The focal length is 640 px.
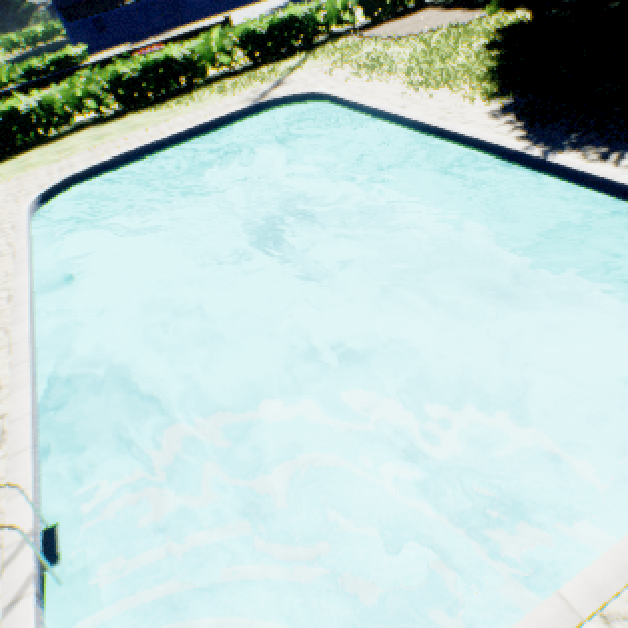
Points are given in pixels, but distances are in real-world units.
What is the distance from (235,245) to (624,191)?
1219cm

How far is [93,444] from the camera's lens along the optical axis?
13.3 m

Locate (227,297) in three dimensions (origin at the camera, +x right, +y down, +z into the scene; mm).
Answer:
(-2122, -521, 16836)

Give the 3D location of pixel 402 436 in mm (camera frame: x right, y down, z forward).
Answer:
(1433, 1851, 10384)

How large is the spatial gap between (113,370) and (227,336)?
273 cm

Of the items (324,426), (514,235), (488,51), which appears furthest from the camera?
(488,51)

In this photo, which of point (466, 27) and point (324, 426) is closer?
point (324, 426)

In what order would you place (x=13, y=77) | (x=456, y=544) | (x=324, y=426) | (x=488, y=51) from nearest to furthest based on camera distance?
(x=456, y=544) < (x=324, y=426) < (x=488, y=51) < (x=13, y=77)

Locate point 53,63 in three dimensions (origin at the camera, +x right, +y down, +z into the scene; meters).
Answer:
(-16.56, -16.26, 41.31)

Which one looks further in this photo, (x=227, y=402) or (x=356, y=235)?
(x=356, y=235)

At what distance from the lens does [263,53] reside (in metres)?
29.2

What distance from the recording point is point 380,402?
37.0 feet

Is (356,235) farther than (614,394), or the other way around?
(356,235)

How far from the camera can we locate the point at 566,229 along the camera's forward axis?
40.6 feet

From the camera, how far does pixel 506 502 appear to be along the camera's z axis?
8313mm

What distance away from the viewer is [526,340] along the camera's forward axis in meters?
11.2

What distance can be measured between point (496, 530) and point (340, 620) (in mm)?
2346

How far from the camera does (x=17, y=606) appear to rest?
721 cm

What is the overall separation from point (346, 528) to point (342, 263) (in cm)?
895

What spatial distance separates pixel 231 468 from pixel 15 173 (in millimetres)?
17395

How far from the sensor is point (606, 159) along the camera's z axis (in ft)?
36.3

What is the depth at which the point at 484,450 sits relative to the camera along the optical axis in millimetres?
9519

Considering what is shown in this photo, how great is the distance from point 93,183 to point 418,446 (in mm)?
15890
